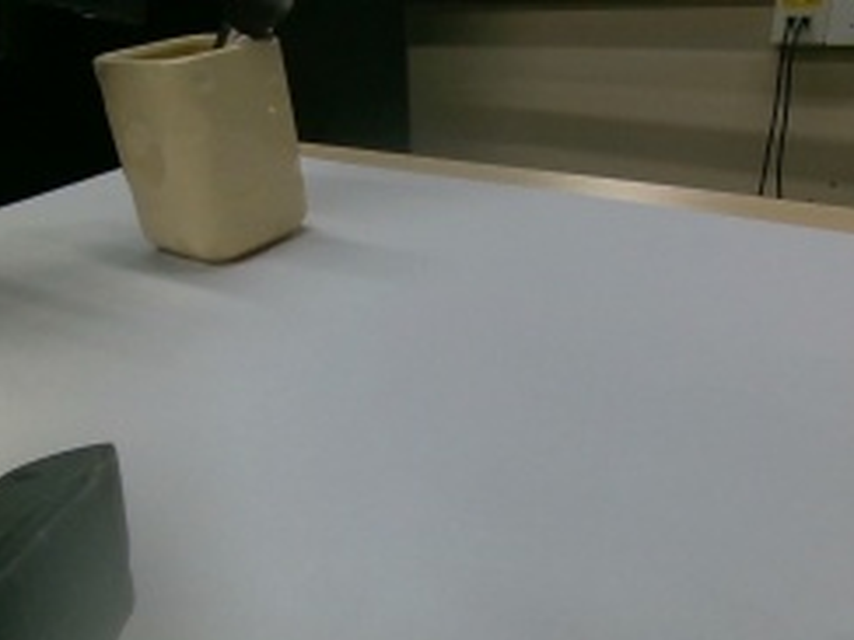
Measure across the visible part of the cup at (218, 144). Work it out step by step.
Real span: about 9.5 cm
Endpoints: (124, 166), (291, 129)
Span in pixels = sqrt((291 - 124)^2 + (166 - 129)^2) = 171 px
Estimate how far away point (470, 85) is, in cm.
162.7
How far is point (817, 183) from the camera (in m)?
1.344
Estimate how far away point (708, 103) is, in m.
1.377
